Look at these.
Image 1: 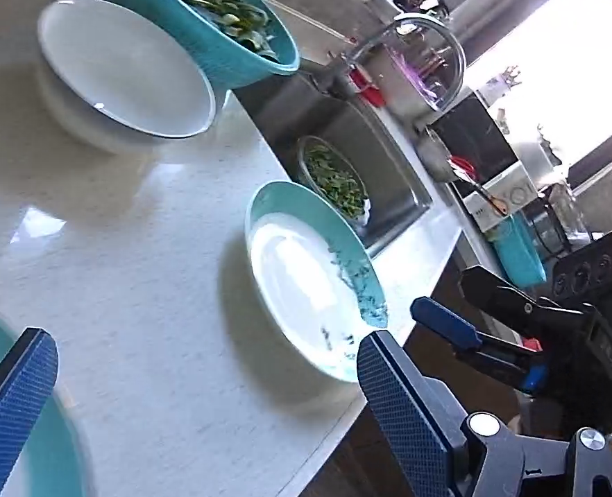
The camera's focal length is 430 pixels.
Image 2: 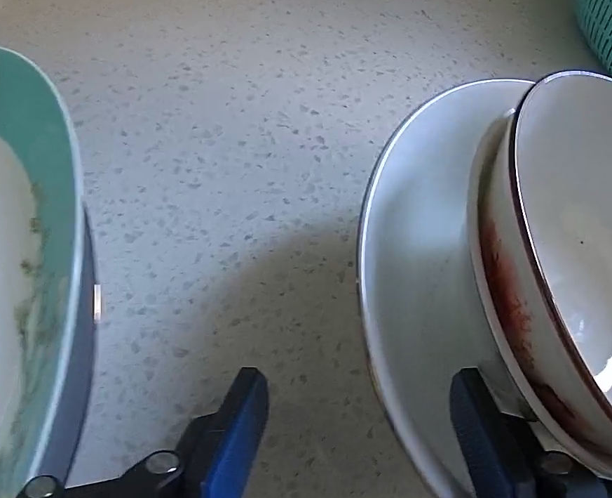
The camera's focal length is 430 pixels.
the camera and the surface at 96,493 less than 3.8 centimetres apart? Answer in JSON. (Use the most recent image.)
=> {"estimate": false}
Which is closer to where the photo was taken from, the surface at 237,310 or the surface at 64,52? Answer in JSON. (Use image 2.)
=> {"estimate": "surface at 237,310"}
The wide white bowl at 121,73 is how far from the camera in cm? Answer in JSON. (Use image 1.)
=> {"estimate_cm": 30}
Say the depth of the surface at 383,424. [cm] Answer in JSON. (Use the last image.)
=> {"estimate_cm": 15}
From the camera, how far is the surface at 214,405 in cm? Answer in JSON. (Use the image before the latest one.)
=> {"estimate_cm": 25}
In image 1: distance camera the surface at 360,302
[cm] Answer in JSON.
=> {"estimate_cm": 44}
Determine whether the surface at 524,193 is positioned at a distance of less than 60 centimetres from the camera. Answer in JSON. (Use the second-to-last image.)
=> {"estimate": false}
